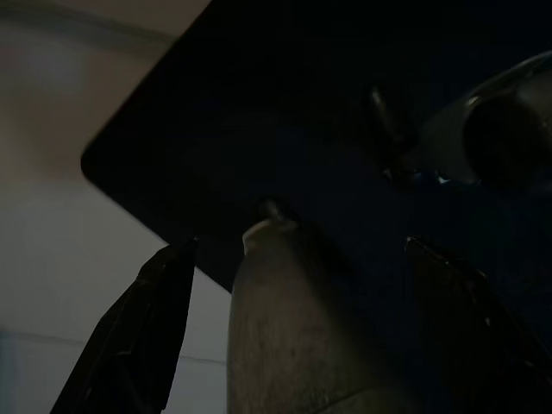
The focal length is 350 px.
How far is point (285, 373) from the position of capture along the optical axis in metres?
0.133

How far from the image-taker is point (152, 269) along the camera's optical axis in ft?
0.279

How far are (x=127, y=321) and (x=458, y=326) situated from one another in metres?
0.073

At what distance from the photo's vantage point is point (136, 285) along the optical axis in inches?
3.18

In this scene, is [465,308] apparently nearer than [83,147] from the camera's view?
Yes

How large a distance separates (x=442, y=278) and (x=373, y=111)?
1.866 feet

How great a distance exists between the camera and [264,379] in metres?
0.136

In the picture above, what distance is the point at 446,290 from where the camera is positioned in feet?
0.284

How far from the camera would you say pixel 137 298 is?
7.7 cm

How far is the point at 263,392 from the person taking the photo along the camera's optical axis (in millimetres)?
132

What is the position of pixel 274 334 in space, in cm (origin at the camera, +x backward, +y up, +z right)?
(-15.4, -5.5, -0.1)

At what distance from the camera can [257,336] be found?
0.518 feet

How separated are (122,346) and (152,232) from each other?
623 millimetres

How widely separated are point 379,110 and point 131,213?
48.3 cm

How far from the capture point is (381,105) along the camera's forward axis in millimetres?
606

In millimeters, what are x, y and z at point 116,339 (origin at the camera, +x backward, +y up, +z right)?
(-68, -26, -31)

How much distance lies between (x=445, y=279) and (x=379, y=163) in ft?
1.870

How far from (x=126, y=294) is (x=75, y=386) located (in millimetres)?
21

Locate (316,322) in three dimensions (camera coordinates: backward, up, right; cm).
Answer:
(-15.4, -5.0, 1.7)
